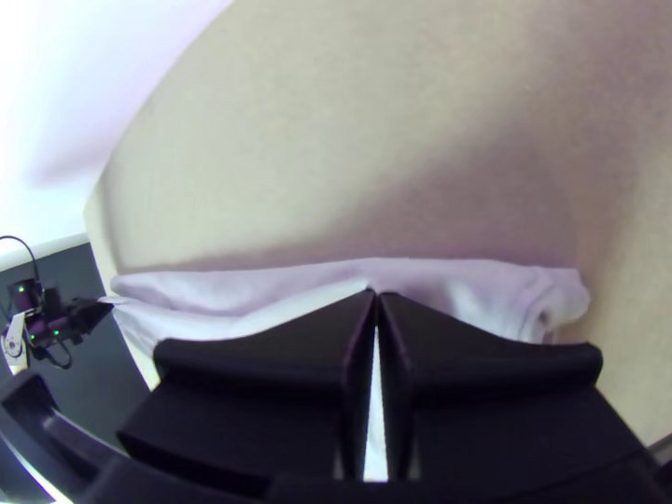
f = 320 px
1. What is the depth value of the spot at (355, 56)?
12.6 cm.
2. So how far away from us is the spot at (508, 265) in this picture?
11.4 cm.
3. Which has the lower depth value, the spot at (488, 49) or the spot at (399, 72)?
The spot at (488, 49).
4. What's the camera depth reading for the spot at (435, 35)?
10.3 cm.
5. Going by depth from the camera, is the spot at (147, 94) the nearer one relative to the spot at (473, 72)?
No.
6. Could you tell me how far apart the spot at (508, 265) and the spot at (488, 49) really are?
8.6 cm.
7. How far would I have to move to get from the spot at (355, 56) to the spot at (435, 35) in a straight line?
3.9 cm.
